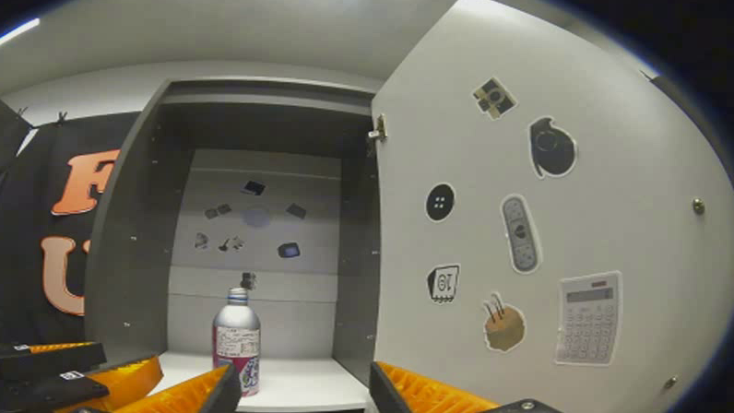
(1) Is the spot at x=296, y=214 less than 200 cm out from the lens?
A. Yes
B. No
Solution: A.
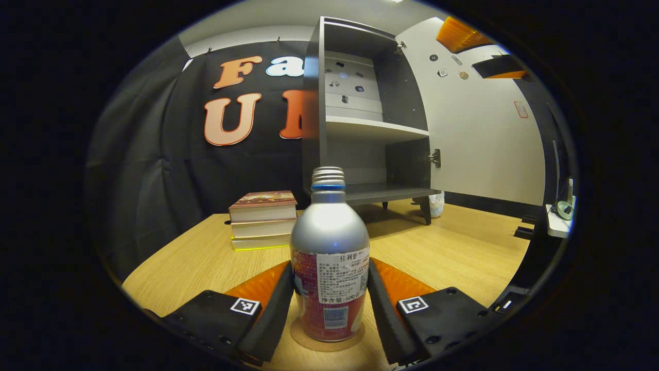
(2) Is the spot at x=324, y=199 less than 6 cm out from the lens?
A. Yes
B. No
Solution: B.
